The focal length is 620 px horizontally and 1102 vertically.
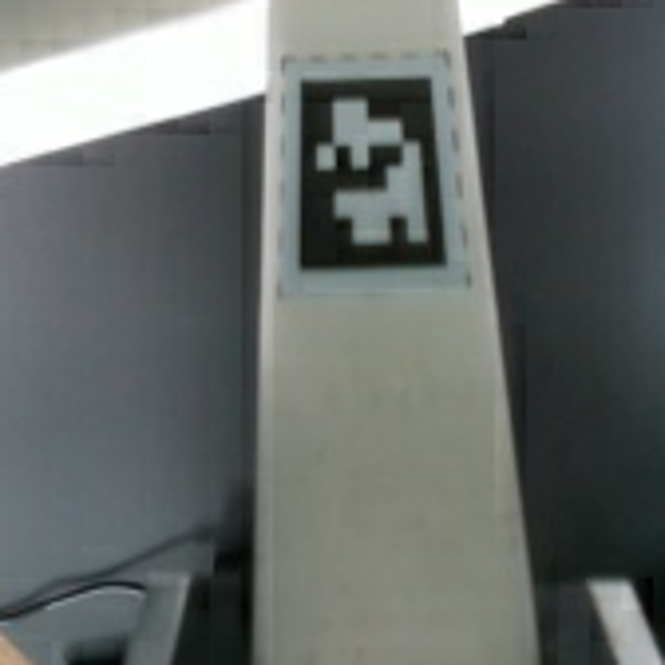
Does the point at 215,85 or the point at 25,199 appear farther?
the point at 25,199

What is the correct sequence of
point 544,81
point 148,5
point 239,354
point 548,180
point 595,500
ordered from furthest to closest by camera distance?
point 595,500 → point 239,354 → point 548,180 → point 544,81 → point 148,5

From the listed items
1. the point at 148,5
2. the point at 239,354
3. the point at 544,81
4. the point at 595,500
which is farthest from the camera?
the point at 595,500

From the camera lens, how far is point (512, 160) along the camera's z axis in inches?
9.63

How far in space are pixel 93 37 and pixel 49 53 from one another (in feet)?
0.043

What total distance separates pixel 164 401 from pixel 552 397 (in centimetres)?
20.3

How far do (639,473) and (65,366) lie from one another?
1.049 ft

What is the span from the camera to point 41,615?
1.522 ft

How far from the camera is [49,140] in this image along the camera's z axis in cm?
19.0

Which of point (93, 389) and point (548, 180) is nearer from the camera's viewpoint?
point (548, 180)

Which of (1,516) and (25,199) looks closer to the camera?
(25,199)

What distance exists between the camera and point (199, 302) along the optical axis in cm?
28.7

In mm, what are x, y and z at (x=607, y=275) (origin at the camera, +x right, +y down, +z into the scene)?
(124, -15, 280)

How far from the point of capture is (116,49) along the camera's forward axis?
0.576 feet

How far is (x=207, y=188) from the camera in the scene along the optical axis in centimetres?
25.2

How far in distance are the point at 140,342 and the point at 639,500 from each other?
0.981 ft

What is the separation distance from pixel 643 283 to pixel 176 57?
21.7 cm

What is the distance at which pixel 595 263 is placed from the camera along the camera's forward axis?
0.276 m

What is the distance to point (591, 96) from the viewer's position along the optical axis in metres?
0.229

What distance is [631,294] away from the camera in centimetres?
28.7

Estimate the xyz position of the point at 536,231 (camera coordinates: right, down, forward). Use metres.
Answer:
(0.087, -0.024, 0.265)

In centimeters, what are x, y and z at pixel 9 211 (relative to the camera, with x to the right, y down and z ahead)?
(-13.2, -2.8, 25.8)

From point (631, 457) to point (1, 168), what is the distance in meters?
0.331
